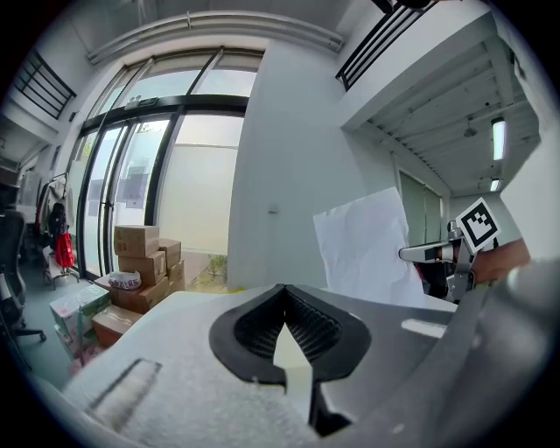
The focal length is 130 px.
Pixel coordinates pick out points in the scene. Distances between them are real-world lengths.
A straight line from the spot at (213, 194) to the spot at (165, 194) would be 57.0 cm long.
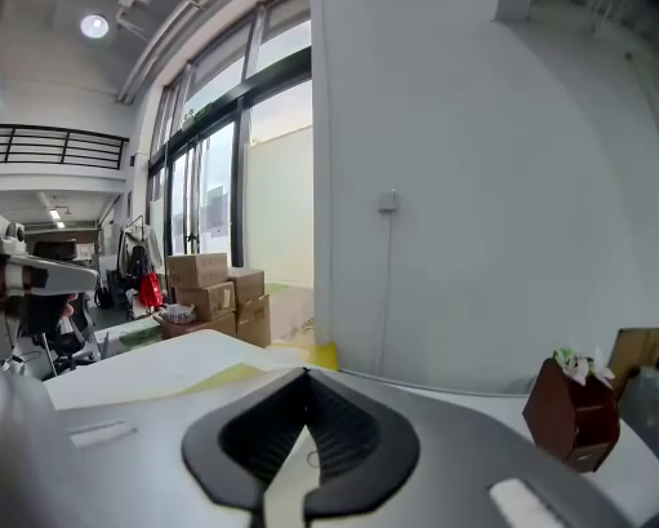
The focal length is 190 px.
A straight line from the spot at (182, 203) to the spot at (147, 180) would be 167.5 cm long.
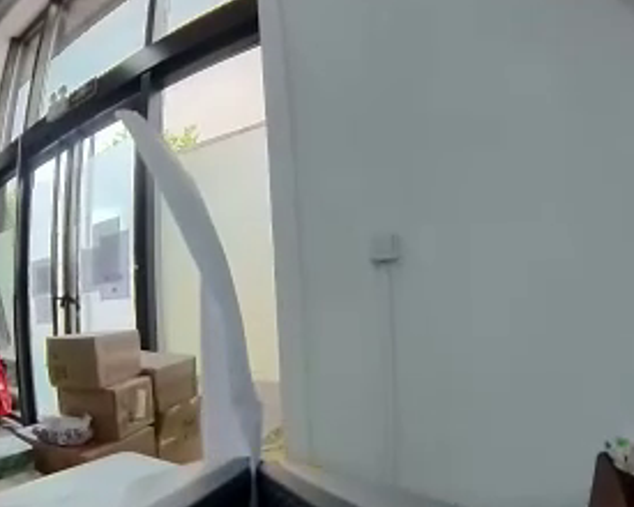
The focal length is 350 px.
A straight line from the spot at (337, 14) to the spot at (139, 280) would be 157.5 cm long.
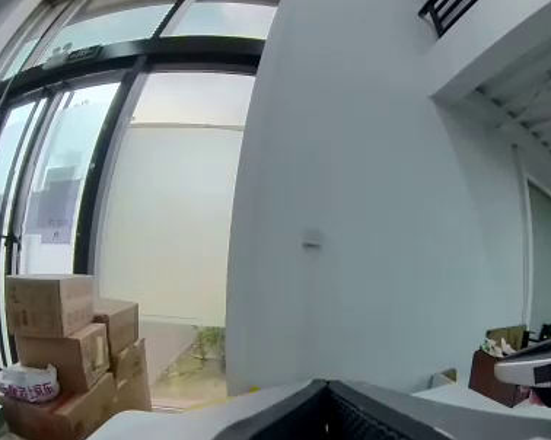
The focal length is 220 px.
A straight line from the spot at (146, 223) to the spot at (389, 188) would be 138.8 cm long.
